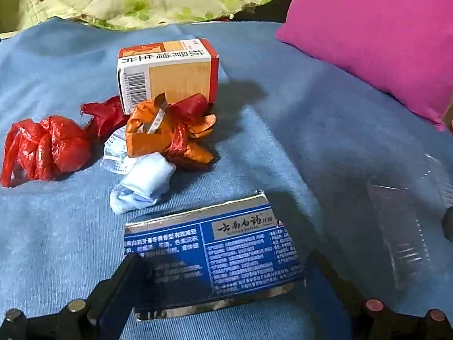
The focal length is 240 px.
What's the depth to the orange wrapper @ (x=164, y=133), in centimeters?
Looks like 16.9cm.

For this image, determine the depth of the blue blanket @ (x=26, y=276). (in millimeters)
About 130mm.

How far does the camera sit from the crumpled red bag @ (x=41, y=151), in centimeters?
16.7cm.

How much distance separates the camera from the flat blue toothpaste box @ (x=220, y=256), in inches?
4.7in.

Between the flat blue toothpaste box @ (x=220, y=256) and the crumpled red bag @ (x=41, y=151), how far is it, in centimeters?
Around 17.7cm.

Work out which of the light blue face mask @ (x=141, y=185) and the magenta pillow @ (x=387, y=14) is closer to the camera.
Going with the light blue face mask.

